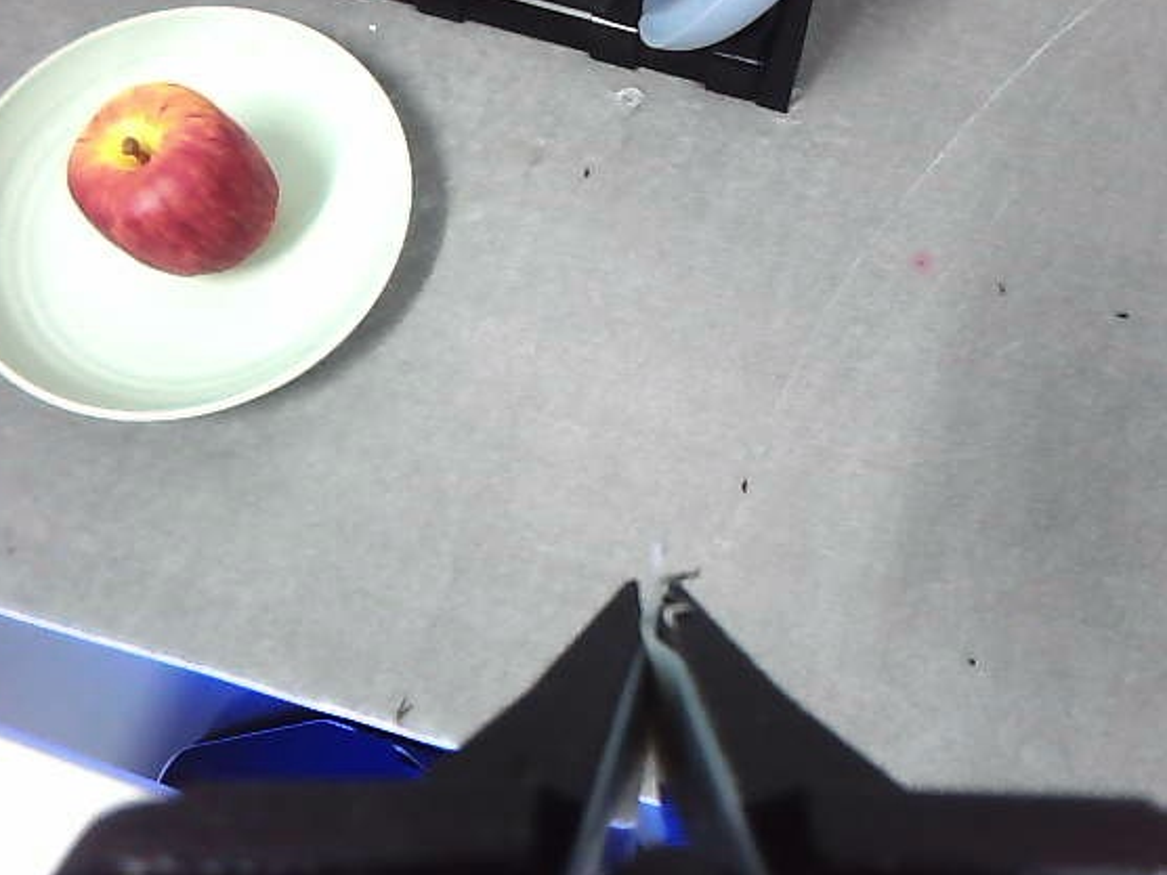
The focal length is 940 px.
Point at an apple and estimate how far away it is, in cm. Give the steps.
Position in the image: (173, 175)
Opposite edges: (120, 247), (230, 118)
Apparent size = √((230 - 120)² + (247 - 118)²) = 170 px
True size ≈ 6.6 cm
Distance from the camera = focal length × true size / apparent size = 940 × 6.6 / 170 = 36.5 cm
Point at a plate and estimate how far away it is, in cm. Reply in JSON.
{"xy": [284, 290], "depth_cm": 42.0}
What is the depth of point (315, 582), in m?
0.382
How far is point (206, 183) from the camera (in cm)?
36.7
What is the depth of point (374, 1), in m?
0.467
